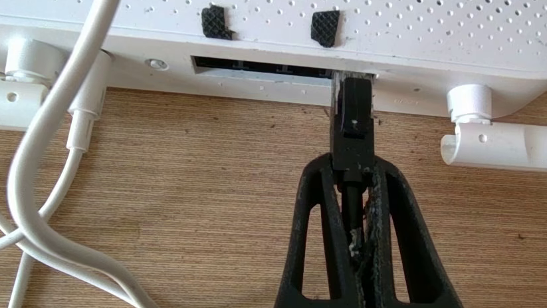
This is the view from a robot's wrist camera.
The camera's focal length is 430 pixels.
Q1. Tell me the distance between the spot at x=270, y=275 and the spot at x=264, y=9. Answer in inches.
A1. 3.2 in.

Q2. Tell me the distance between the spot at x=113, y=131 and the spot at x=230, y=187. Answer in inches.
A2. 1.7 in.

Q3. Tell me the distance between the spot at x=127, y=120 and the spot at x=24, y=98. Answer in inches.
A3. 1.3 in.

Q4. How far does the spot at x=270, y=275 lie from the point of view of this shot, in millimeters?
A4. 139 mm.

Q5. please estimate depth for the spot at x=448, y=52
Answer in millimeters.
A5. 124 mm.

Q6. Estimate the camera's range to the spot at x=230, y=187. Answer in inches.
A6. 5.8 in.

